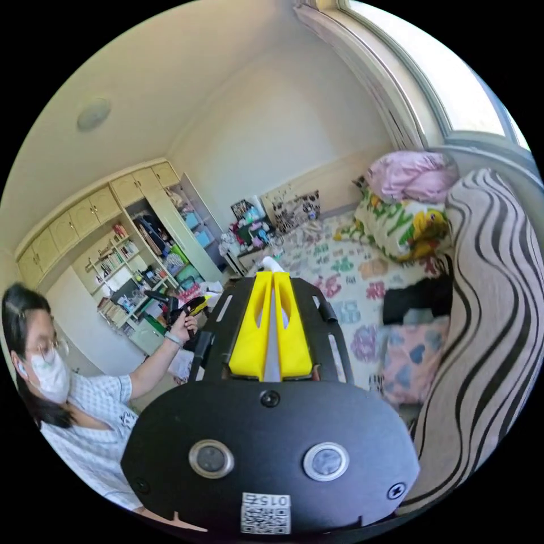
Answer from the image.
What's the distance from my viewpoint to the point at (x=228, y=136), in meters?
1.671 m.
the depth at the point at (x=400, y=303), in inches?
19.5 in.
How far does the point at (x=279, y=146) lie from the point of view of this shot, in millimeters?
1619 mm.
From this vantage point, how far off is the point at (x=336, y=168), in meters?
1.505 m.
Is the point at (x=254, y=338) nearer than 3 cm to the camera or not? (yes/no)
No.
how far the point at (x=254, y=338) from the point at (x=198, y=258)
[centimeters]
274.2 cm.
